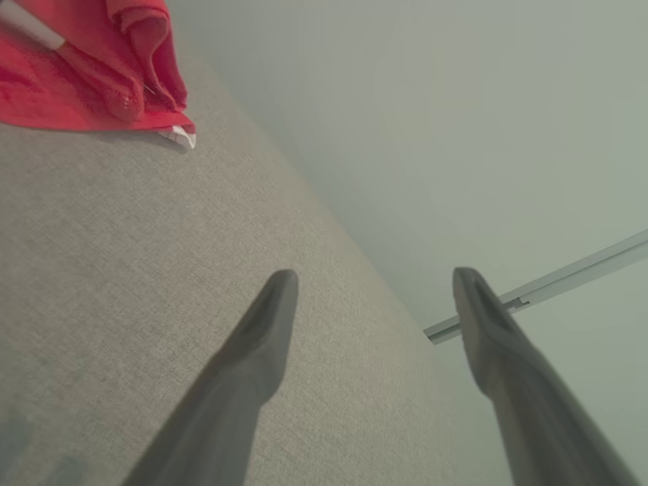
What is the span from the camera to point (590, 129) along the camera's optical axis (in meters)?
0.636

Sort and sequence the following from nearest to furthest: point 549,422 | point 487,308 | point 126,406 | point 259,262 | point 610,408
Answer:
point 549,422, point 487,308, point 126,406, point 259,262, point 610,408

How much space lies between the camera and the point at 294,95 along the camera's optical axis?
690mm

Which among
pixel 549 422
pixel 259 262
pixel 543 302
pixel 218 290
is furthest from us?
pixel 543 302

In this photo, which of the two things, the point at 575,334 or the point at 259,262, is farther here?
the point at 575,334

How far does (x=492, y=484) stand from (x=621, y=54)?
67.8cm

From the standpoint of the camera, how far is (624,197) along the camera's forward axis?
68.6 cm

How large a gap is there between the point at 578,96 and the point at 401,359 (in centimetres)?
55.0

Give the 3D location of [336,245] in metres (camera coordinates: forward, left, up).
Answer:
(0.435, -0.014, -0.003)

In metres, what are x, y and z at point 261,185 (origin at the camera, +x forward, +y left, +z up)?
(0.356, 0.053, 0.050)

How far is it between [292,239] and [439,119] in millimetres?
451

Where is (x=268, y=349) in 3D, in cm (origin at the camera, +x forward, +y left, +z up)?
(8.1, 1.1, -2.1)

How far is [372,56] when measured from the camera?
0.638 meters

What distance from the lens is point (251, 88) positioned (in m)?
0.694

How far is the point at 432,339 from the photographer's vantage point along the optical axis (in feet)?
3.077

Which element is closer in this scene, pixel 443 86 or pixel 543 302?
pixel 443 86

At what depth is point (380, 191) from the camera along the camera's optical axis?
0.756m

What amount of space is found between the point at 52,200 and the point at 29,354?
71 mm

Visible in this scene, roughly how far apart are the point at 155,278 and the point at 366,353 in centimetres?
20.2

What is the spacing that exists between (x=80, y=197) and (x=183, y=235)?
56 millimetres

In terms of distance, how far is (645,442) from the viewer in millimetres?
1024

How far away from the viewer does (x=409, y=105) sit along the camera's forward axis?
66.7 cm

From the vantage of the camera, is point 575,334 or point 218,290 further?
point 575,334
